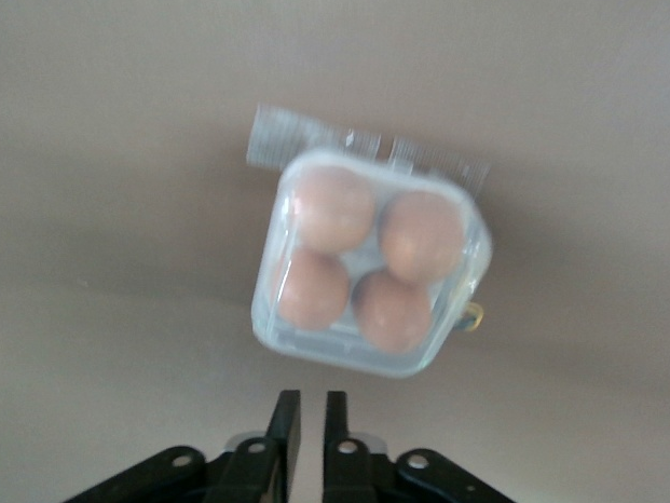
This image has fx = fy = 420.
Prompt: How far off is point (657, 42) from the box seen at (369, 264)? Round it. Reply in plain English.
Response: It comes to 18 centimetres.

Prompt: What is the distance between the camera and the box seen at (369, 264)? Round it. Reply in plain English.
Response: It's 22 centimetres away.

Prompt: Okay, point (556, 267) versus point (628, 110): which one's closer to the camera? Reply in plain English.
Response: Closer: point (628, 110)

Prompt: Which is more close to camera, point (114, 366) or point (390, 87)? Reply in plain English.
Response: Going with point (390, 87).

Prompt: Straight-line distance, point (390, 87) to point (556, 267)? Round it. Reply in plain English.
Response: Roughly 15 centimetres in a straight line.

Prompt: So how far is point (617, 171) from point (17, 108)? Round it. Reply in plain English.
Response: 33 centimetres

Prompt: Checking: how far is point (17, 108) from my camera right now? Round it. Reply in plain English.
Response: 22 centimetres.

